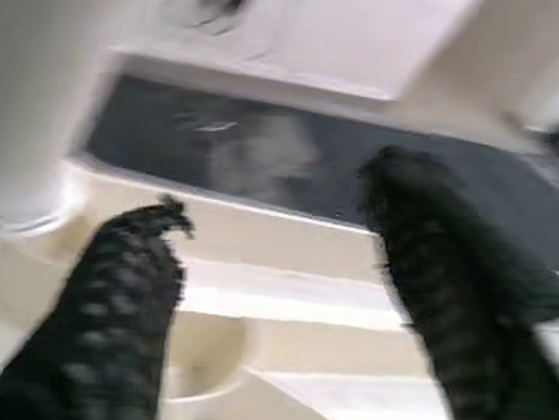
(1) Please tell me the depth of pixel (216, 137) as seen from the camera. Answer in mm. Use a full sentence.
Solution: The estimated depth of pixel (216, 137) from the camera is 314 mm.
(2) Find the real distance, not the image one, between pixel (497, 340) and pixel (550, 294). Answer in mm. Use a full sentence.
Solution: The 3D distance between pixel (497, 340) and pixel (550, 294) comes to 8 mm.
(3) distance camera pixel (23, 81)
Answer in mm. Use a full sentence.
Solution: Seen from the camera, pixel (23, 81) lies at a depth of 160 mm.
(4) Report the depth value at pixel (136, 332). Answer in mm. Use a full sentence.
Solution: The distance from the camera to pixel (136, 332) comes out to 72 mm.
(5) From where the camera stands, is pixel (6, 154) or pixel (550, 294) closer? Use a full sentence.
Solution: Of the two, pixel (6, 154) and pixel (550, 294), the one nearest the camera is pixel (550, 294).
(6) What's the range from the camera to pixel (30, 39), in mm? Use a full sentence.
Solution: From the lens, pixel (30, 39) is about 152 mm away.
